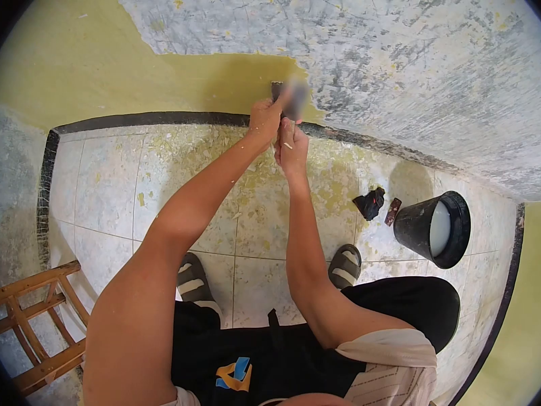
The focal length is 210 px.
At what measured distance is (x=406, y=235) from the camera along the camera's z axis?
1.880 ft

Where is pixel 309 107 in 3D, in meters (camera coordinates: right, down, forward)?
(0.095, -0.240, 0.477)

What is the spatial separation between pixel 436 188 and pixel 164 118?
1102 millimetres

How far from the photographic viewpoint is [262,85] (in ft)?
1.32

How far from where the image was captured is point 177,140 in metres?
0.65

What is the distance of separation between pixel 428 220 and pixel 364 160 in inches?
12.56

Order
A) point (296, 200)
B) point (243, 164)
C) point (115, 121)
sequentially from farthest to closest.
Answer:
point (115, 121) → point (296, 200) → point (243, 164)

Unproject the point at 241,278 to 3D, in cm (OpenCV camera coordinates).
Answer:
(-9.7, 24.7, 64.6)

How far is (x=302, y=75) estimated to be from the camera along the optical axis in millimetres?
347

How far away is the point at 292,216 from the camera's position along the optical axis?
0.46m

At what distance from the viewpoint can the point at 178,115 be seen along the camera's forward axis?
58.4cm

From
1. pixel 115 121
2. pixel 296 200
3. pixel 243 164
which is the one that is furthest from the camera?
pixel 115 121

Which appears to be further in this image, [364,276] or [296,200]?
[364,276]

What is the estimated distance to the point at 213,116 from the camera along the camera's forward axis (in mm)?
591

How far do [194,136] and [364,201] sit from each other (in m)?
0.61

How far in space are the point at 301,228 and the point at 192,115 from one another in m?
0.48

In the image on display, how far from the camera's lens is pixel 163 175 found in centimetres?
64.4

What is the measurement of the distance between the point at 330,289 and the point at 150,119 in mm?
755

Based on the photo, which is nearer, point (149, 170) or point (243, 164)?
point (243, 164)

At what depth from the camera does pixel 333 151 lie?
66.6cm

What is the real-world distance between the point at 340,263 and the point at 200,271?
1.448 feet

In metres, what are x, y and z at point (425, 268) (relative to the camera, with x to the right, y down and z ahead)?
(0.651, 0.276, 0.663)

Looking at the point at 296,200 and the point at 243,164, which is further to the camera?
the point at 296,200
